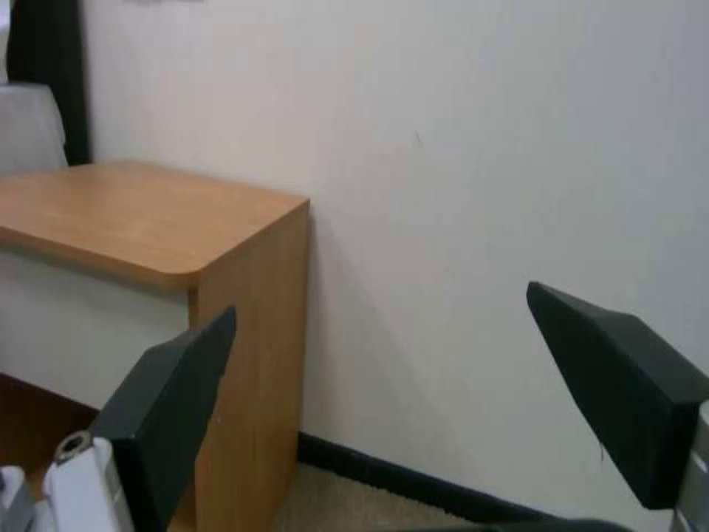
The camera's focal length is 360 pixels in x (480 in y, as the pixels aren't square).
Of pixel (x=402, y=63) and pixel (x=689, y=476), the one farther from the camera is pixel (x=402, y=63).
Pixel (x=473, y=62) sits 0.537 m from the camera.
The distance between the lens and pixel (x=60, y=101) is 0.668 m.
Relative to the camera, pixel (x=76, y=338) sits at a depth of 0.405 m.
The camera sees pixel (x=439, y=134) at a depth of 0.572 m.
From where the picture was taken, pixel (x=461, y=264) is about 0.611 m away.
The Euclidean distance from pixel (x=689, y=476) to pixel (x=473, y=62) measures 0.545 m.
